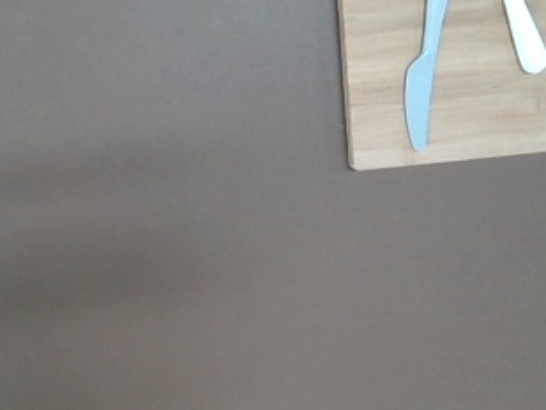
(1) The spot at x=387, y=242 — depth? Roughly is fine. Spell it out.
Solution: six hundred twenty millimetres
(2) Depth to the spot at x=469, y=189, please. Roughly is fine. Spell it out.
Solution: six hundred twenty millimetres
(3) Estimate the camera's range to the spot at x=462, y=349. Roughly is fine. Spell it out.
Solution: six hundred forty-nine millimetres
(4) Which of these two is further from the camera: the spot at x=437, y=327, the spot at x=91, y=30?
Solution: the spot at x=437, y=327
